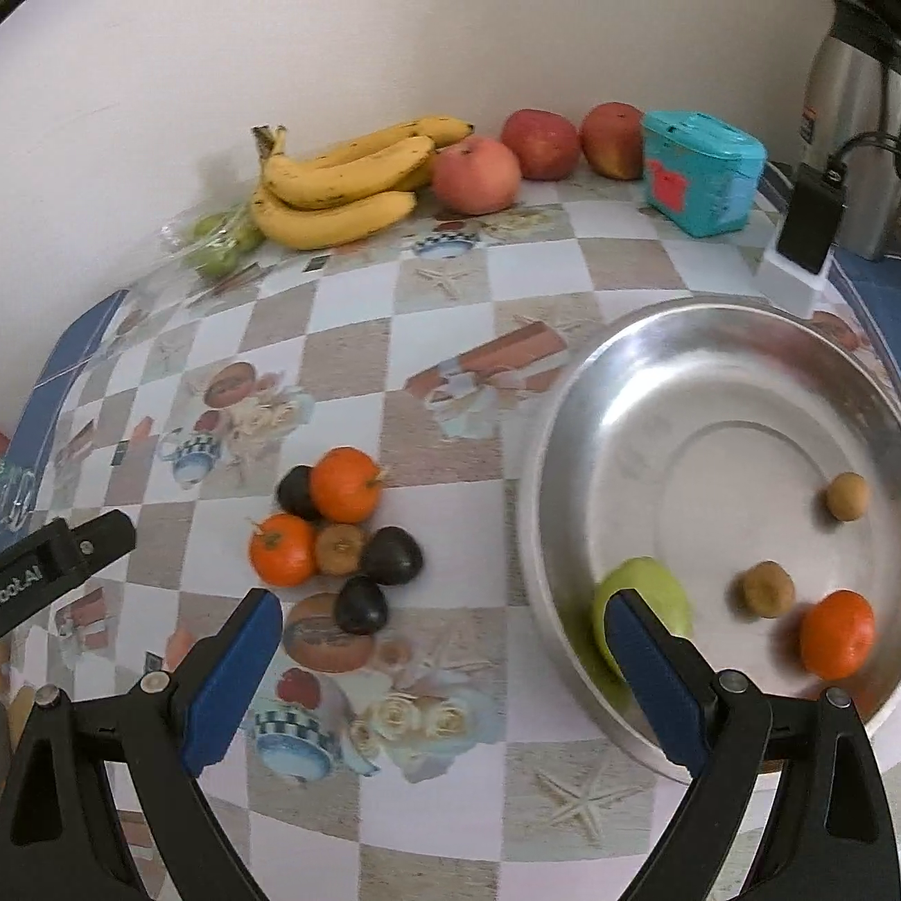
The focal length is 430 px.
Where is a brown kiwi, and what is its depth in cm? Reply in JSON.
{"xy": [339, 548], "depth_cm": 18.5}
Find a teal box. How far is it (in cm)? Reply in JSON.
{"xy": [699, 173], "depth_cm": 19.3}
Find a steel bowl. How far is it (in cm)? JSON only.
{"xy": [581, 387], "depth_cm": 18.3}
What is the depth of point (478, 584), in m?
0.186
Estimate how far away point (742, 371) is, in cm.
18.7
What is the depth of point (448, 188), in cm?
27.6
